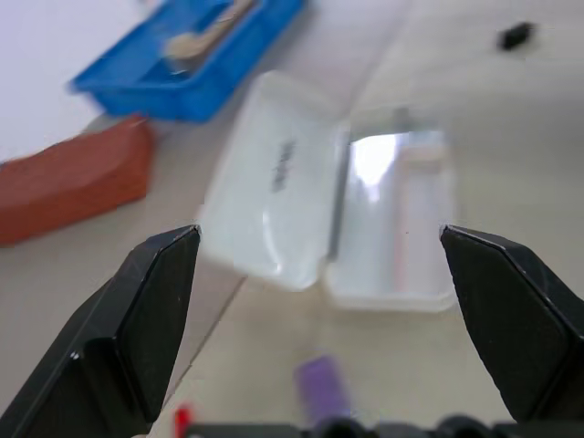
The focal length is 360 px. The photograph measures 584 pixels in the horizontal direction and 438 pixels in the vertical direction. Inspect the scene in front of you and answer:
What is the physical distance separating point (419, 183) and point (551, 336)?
22.8cm

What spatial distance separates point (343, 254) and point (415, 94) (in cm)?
19.3

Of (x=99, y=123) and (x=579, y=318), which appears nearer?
(x=579, y=318)

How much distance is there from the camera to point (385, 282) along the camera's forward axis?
238 mm

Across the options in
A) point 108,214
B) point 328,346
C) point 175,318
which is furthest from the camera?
point 108,214

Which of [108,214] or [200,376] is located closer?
[200,376]

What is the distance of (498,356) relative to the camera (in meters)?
0.076

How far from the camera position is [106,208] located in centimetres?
38.0

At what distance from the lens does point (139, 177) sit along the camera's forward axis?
37.3 cm

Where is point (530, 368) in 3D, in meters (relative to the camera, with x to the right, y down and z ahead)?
(0.045, 0.028, 0.067)

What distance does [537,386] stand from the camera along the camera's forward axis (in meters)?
0.065

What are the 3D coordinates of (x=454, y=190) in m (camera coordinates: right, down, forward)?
(0.120, -0.022, 0.264)

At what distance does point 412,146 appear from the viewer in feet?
1.004

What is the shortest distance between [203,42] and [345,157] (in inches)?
12.03

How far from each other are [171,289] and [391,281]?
0.185 metres

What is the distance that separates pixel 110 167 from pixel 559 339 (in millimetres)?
384

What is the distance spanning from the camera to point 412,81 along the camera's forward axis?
36.9 centimetres

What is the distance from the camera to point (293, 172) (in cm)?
27.6

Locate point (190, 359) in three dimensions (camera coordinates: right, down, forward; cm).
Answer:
(-7.3, 10.1, 25.8)

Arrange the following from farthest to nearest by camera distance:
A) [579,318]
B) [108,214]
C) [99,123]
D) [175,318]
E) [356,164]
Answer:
[99,123] > [108,214] > [356,164] > [175,318] > [579,318]

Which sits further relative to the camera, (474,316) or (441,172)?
(441,172)

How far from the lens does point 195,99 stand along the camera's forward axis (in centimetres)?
41.5
